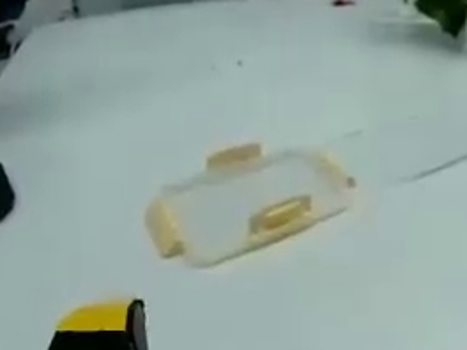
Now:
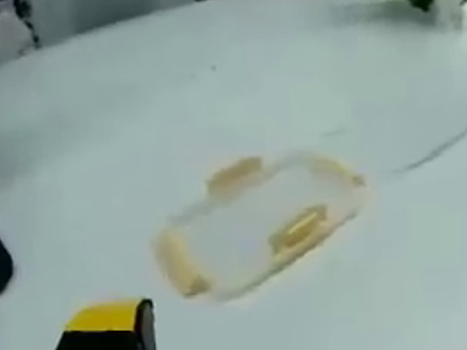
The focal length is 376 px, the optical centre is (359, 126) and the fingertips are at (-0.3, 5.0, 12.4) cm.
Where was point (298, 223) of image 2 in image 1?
[279, 208]
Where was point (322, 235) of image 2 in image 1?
[306, 225]
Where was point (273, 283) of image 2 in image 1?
[248, 260]
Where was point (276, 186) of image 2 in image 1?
[273, 174]
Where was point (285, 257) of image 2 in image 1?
[263, 238]
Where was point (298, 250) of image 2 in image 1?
[277, 233]
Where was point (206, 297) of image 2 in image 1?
[181, 260]
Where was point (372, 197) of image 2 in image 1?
[362, 198]
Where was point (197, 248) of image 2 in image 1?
[182, 216]
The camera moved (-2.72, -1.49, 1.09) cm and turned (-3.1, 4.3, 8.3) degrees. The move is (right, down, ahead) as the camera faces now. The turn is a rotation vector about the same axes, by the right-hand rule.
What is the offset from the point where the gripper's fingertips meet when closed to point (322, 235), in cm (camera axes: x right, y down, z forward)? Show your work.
In image 1: (306, 225)
Lens distortion: small
With the camera's turn undone = (306, 225) rotated by (3.1, -4.3, -8.3) degrees = (291, 213)
Shift in x = 291 - 322 = -31 px
Pixels from centre = 291 - 359 = -68 px
Depth = (focal length × move right - pixels from centre × move ahead) / shift = (376 × (-2.72) - (-68) × 1.09) / (-31) = (-1022.72 - (-74.12)) / (-31) = -948.6 / (-31) = 30.6 cm
Right of the camera ≈ -3.0 cm
Down from the camera ≈ 9.2 cm
Offset = (right, down, depth) - fingertips = (-3.0, 9.2, 30.6) - (-0.3, 5.0, 12.4) = (-2.7, 4.2, 18.2) cm
Would the fingertips close on that exact spot? no
